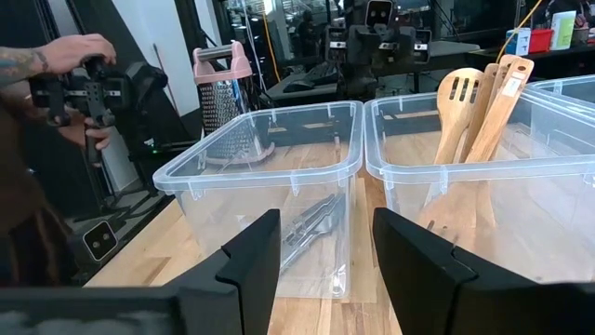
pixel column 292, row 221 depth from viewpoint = 9.2 inches
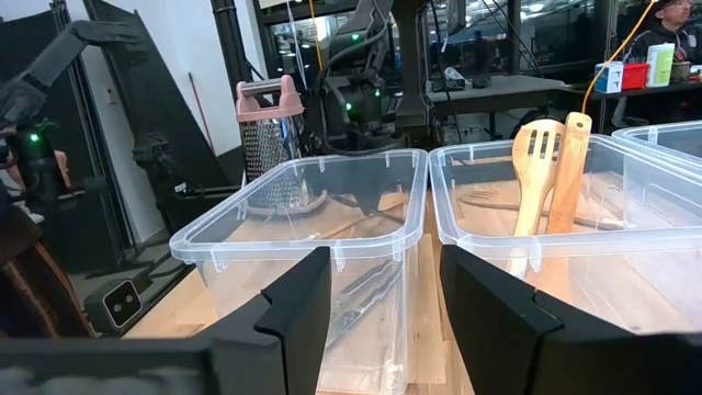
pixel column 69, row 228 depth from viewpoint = 107.3 inches
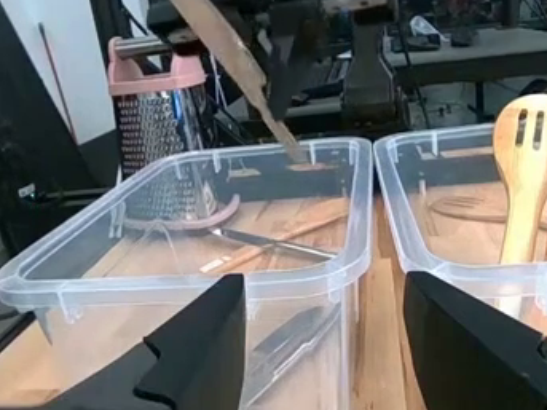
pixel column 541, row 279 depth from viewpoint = 7.7 inches
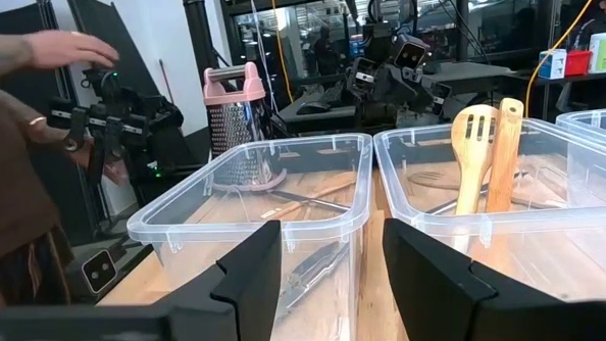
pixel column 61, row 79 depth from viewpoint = 98.3 inches
